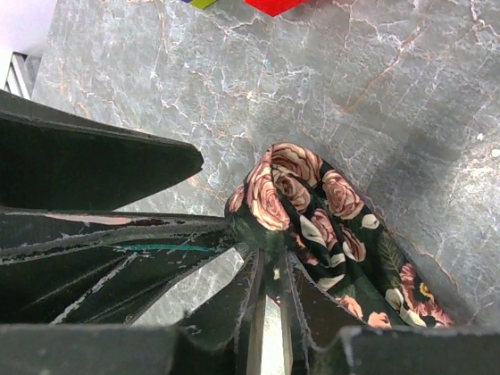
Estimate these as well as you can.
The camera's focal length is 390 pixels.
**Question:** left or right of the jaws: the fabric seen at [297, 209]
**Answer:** right

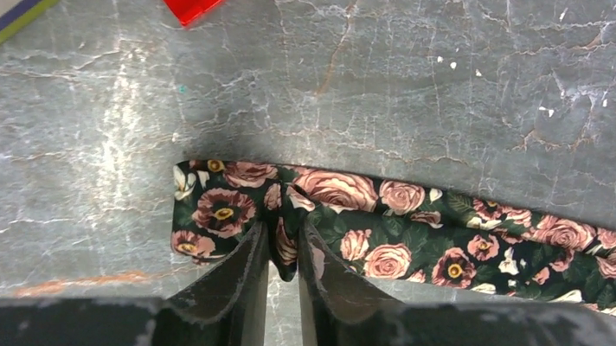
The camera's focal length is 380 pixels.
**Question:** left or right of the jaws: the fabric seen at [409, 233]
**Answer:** right

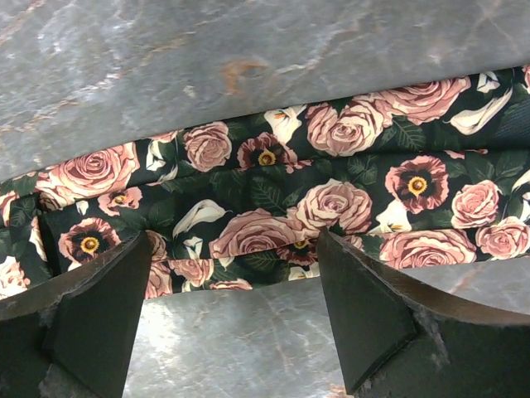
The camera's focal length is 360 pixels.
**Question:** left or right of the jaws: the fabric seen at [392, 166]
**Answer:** right

